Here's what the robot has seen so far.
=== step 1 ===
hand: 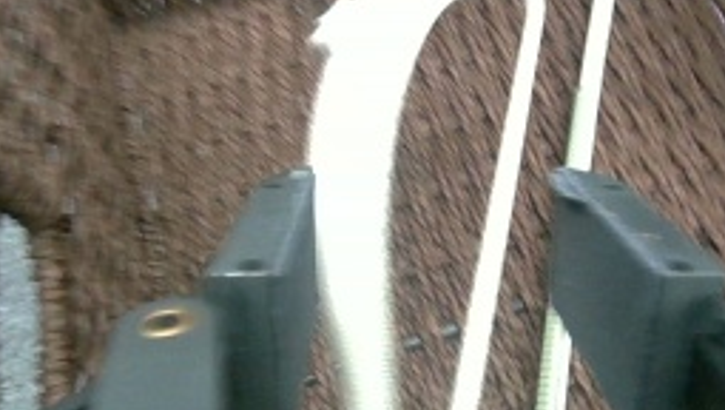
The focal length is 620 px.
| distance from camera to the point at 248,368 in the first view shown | 0.077 metres |
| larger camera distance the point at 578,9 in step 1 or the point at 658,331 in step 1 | The point at 578,9 in step 1 |
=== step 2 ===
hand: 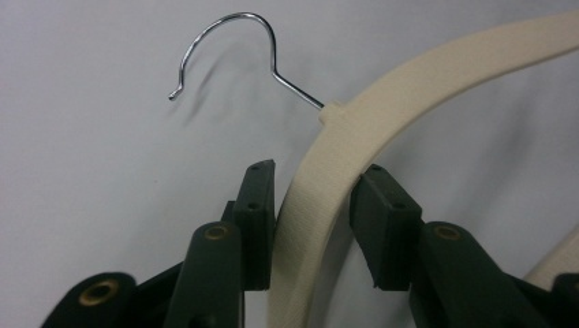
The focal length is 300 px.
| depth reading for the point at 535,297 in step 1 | 0.239 metres |
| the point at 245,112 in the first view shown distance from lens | 0.276 metres |
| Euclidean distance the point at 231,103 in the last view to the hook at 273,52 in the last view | 0.033 metres |
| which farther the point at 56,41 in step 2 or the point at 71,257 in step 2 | The point at 56,41 in step 2 |
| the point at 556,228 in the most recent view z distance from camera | 0.099 metres |
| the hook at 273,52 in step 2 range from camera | 0.145 metres |
